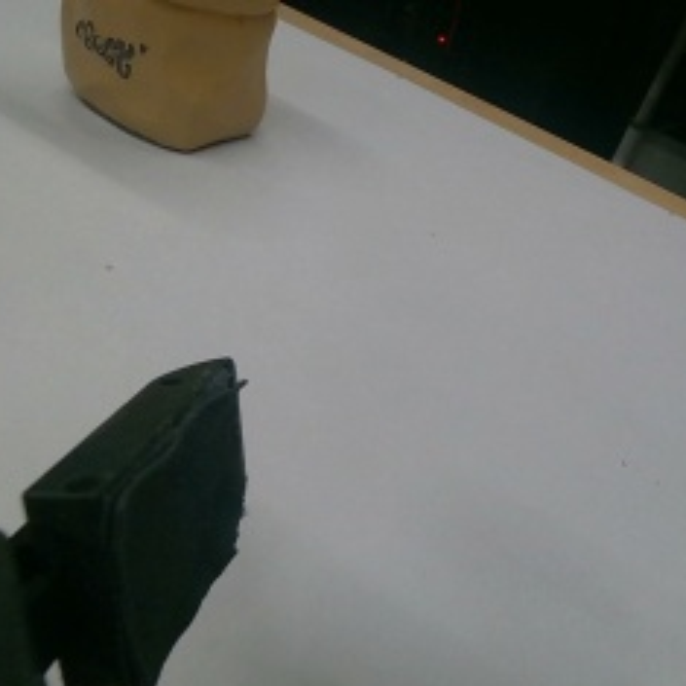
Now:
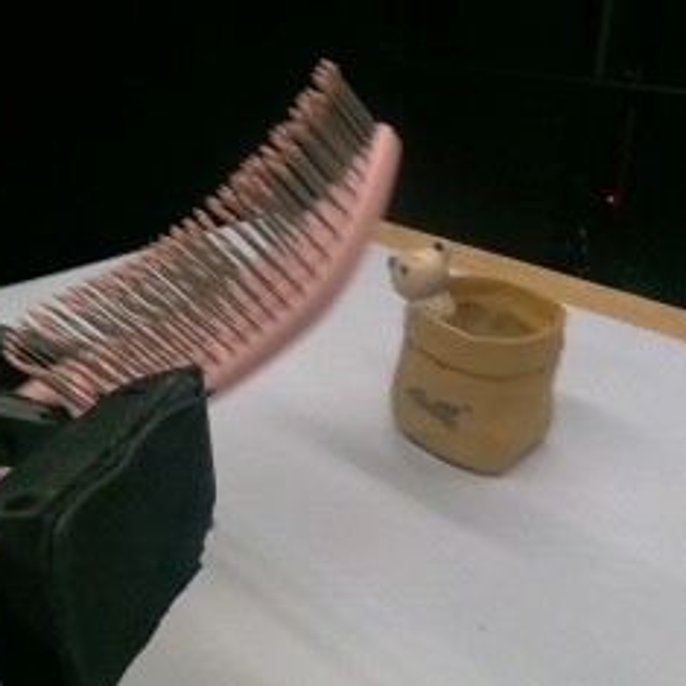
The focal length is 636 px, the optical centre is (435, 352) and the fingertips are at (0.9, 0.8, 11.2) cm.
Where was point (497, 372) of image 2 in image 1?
[181, 1]
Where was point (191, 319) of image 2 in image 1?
out of view
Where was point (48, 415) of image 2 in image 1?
out of view
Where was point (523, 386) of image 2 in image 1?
[216, 33]
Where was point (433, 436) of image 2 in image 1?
[107, 91]
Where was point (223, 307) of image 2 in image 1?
out of view
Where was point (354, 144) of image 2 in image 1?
out of view
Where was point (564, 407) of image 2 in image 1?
[290, 117]
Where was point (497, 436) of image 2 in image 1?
[182, 96]
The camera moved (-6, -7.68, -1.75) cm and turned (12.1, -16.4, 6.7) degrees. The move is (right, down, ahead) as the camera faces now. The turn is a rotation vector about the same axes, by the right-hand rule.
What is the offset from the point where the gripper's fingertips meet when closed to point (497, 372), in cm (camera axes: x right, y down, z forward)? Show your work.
Same point in image 1: (181, 1)
Lens distortion: small
Corrected for the turn = (181, 1) rotated by (-12.1, 16.4, -6.7) degrees = (361, 195)
Shift in y = 195 - 372 = -177 px
Pixels from centre = 195 - 352 = -157 px
Depth = (focal length * move down - pixels from centre * move ahead) / shift = (636 * (-7.68) - (-157) * (-1.75)) / (-177) = (-4884.48 - 274.75) / (-177) = -5159.23 / (-177) = 29.1 cm
Right of the camera = (x - centre x) * depth / focal length = (497 - 435) * 29.1 / 636 = 2.8 cm
Down from the camera = (y - centre y) * depth / focal length = (372 - 352) * 29.1 / 636 = 0.9 cm
Offset = (right, down, depth) - fingertips = (2.8, 0.9, 29.1) - (0.9, 0.8, 11.2) = (1.9, 0.1, 17.9) cm
Is that point where the fingertips would close? no
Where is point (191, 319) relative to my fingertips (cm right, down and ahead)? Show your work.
Same point in image 1: out of view, so can't triangulate
Depth by eye ≈ 18.3 cm
Right of the camera = (x - centre x) * depth / focal length = (191 - 435) * 18.3 / 636 = -7.0 cm
Down from the camera = (y - centre y) * depth / focal length = (319 - 352) * 18.3 / 636 = -0.9 cm
Offset = (right, down, depth) - fingertips = (-7.0, -0.9, 18.3) - (0.9, 0.8, 11.2) = (-7.9, -1.7, 7.1) cm
Is that point where the fingertips would close? no
